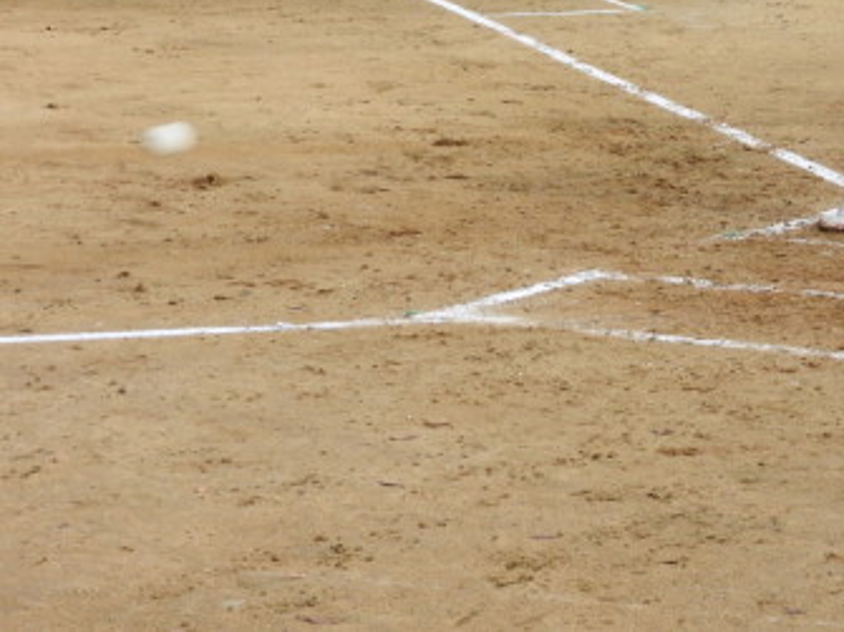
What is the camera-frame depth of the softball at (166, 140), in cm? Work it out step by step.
Opposite edges: (142, 144), (197, 133)
True span across the line of sight ≈ 18.4 cm
Apparent span = √((197 - 142)² + (144 - 133)²) = 56 px
Focal length ≈ 3500 px
Depth = focal length × true span / apparent span = 3500 × 18.4 / 56 = 1150.0 cm
